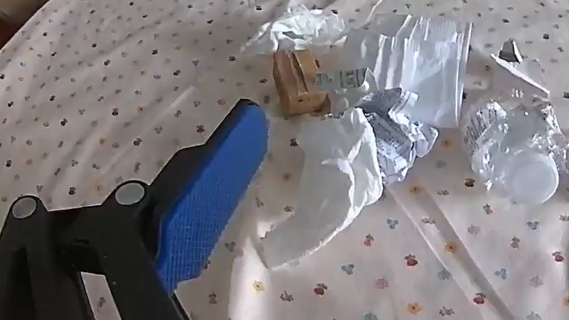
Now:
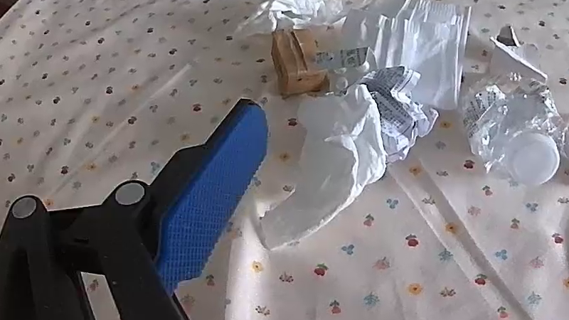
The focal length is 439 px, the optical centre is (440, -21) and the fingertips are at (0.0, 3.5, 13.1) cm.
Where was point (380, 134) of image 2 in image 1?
[376, 157]
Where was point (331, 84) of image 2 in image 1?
[332, 105]
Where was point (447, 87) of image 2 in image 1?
[447, 105]
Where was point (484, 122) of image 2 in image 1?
[485, 141]
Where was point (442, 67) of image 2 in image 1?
[442, 85]
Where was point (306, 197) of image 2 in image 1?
[305, 218]
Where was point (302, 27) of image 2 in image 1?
[303, 47]
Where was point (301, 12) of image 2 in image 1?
[302, 32]
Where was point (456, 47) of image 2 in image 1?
[456, 65]
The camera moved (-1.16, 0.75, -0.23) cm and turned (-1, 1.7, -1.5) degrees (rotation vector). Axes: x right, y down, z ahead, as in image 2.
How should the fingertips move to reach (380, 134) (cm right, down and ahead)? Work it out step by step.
In image 1: (376, 157)
Lens distortion: too large to triangulate
Depth by eye ≈ 22.7 cm
Right of the camera ≈ -3.3 cm
Down from the camera ≈ 8.5 cm
Offset = (right, down, depth) - fingertips = (-3.3, 8.5, 22.7) - (0.0, 3.5, 13.1) = (-3.3, 5.0, 9.6) cm
Between the fingers? no
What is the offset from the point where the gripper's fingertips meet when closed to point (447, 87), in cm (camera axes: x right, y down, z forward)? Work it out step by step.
In image 1: (447, 105)
Lens distortion: small
With the camera's turn undone = (447, 105) rotated by (1, -1.7, 1.5) degrees = (431, 97)
Parallax in x = 431 - 447 = -16 px
Pixels from centre = 431 - 440 = -9 px
Depth = (focal length * move right - pixels from centre * move ahead) / parallax = (439 * (-1.16) - (-9) * (-0.23)) / (-16) = (-509.24 - 2.07) / (-16) = -511.31 / (-16) = 32.0 cm
Right of the camera ≈ 0.5 cm
Down from the camera ≈ 8.0 cm
Offset = (right, down, depth) - fingertips = (0.5, 8.0, 32.0) - (0.0, 3.5, 13.1) = (0.5, 4.5, 18.9) cm
Between the fingers? no
